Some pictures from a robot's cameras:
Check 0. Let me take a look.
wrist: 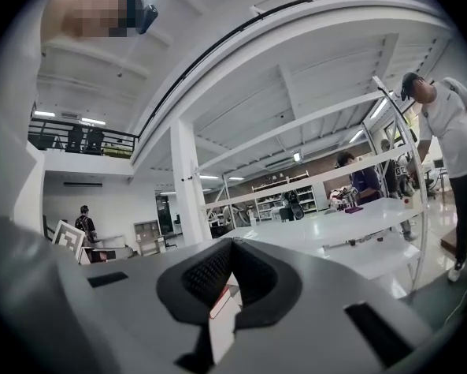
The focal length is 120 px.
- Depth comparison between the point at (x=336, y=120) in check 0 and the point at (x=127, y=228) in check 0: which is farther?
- The point at (x=127, y=228) in check 0.
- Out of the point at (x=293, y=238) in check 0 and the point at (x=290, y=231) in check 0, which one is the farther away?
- The point at (x=290, y=231) in check 0.
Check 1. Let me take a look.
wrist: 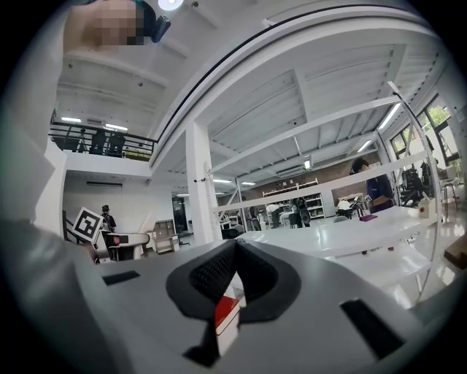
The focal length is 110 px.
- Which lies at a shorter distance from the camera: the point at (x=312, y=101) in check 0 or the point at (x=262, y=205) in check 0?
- The point at (x=312, y=101) in check 0.
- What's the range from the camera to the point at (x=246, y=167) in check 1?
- 1.31 meters.
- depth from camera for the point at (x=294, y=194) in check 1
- 0.68 meters.
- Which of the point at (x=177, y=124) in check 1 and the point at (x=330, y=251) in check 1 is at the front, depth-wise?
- The point at (x=330, y=251) in check 1.
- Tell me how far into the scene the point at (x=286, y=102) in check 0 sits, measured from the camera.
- 1.81 meters.
